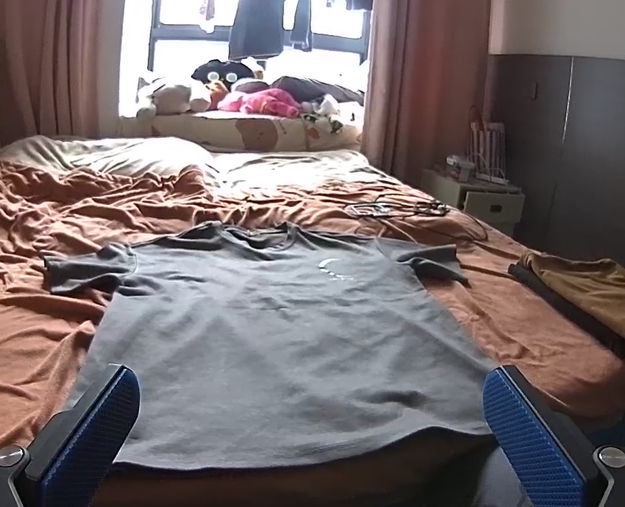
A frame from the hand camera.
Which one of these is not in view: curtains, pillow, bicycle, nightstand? Bicycle
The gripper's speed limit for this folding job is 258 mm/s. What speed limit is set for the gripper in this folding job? 258 mm/s
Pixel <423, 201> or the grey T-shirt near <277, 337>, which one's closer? Of the two, the grey T-shirt near <277, 337> and pixel <423, 201>, the one nearest the camera is the grey T-shirt near <277, 337>.
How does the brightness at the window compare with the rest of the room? The window is very bright and washed out, while the rest of the room is dimmer.
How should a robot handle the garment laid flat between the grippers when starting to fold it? Grasp the fabric gently at its edges and lift it slowly so that it doesn't bunch up.
